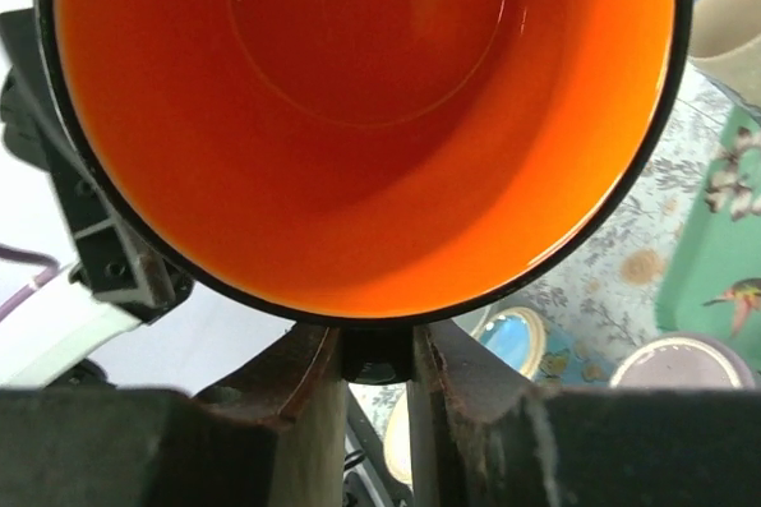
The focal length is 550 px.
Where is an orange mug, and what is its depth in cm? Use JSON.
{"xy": [363, 86], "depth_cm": 14.3}
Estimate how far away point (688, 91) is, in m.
0.60
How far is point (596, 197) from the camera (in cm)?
9.3
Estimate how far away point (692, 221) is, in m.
0.49
